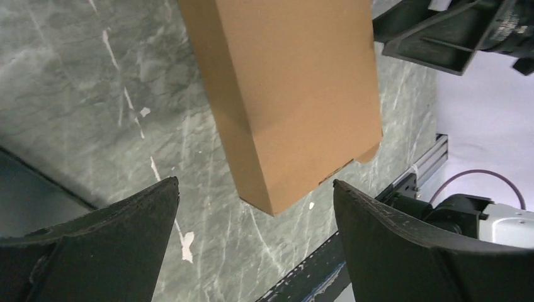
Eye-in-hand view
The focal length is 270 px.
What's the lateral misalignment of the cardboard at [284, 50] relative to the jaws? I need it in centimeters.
right 1.9
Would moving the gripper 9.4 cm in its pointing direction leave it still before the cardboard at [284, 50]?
Yes.
